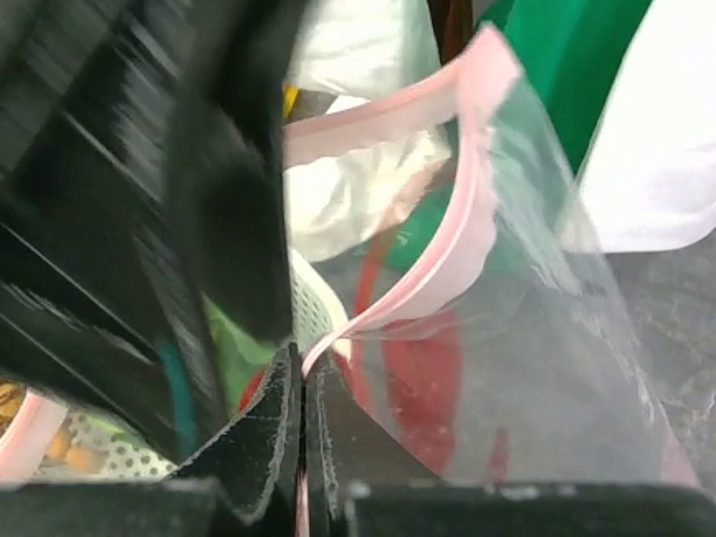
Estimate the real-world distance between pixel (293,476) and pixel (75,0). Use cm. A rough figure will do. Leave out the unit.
8
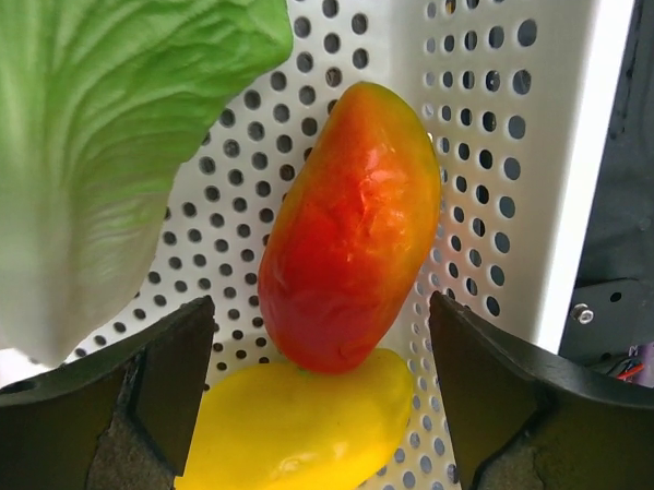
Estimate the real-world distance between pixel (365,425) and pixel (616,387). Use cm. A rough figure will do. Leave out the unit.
13
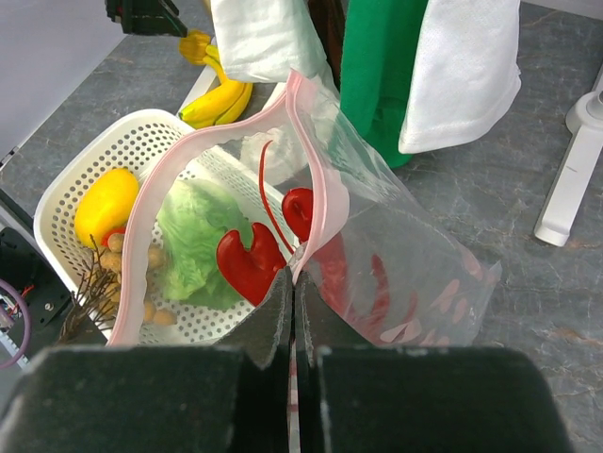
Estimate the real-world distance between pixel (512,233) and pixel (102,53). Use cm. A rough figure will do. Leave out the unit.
79
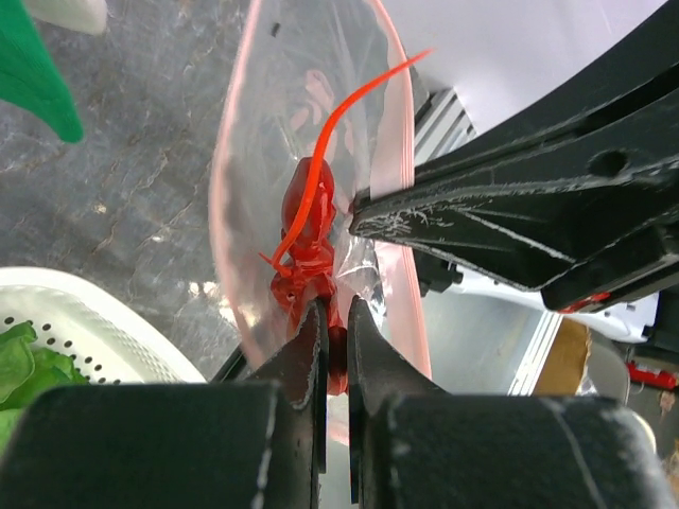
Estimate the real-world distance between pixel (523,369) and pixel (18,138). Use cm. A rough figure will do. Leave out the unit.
86
